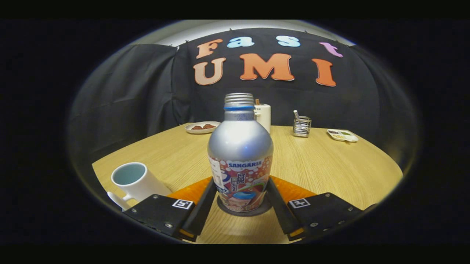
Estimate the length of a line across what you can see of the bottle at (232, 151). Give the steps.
True span: about 6.2 cm
Edges: (207, 148), (272, 156)
Apparent span = sqrt((272 - 207)^2 + (156 - 148)^2) = 65 px
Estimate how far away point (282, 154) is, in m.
0.358
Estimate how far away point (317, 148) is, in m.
0.376
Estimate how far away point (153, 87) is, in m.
0.812
